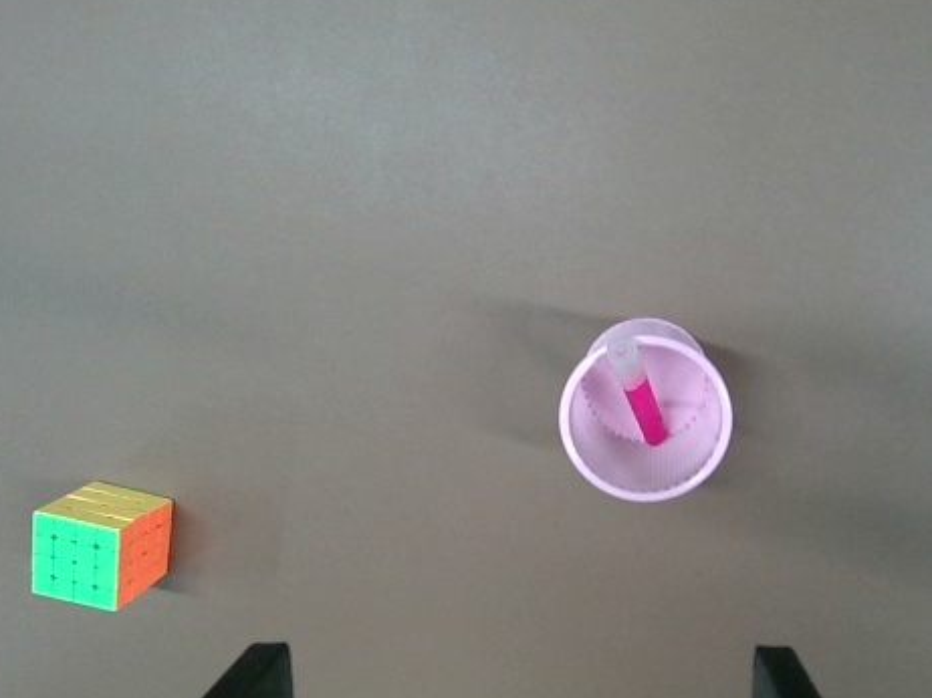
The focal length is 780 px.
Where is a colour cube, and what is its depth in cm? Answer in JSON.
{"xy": [99, 545], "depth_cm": 49.8}
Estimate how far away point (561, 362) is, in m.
0.504
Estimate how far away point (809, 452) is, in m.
0.504
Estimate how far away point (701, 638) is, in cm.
54.0
